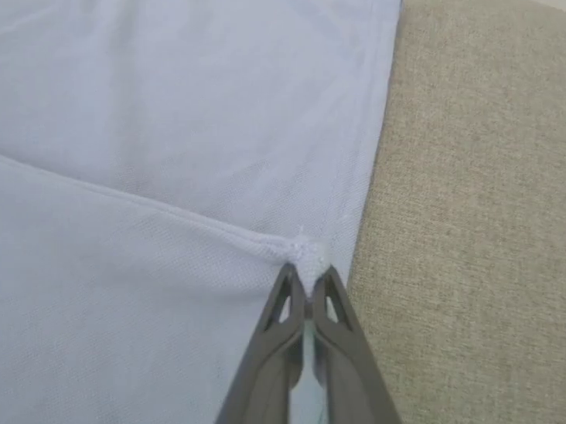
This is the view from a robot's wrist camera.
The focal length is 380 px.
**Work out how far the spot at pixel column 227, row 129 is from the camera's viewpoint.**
7.4 in

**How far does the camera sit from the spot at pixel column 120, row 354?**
5.2 in

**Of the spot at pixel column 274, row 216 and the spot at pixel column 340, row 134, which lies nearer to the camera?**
the spot at pixel column 274, row 216

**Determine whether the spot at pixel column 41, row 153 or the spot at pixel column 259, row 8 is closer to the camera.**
the spot at pixel column 41, row 153

